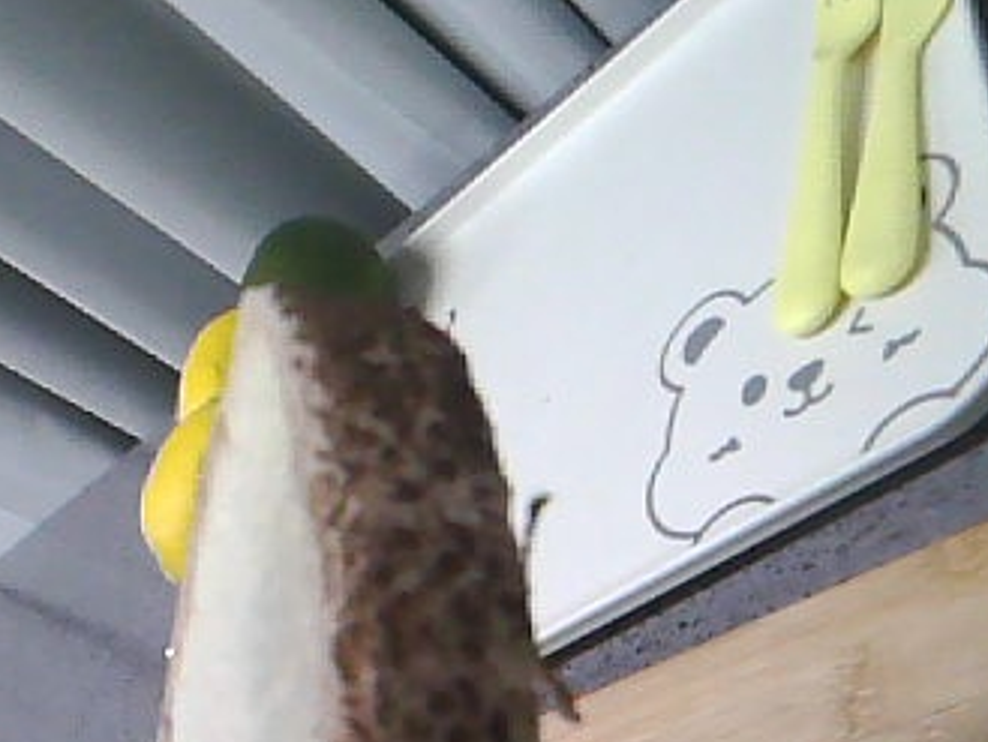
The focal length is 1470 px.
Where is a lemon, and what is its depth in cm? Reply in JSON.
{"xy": [172, 488], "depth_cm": 59.5}
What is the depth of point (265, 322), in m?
0.123
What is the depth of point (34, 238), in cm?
75.9
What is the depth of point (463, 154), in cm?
66.5
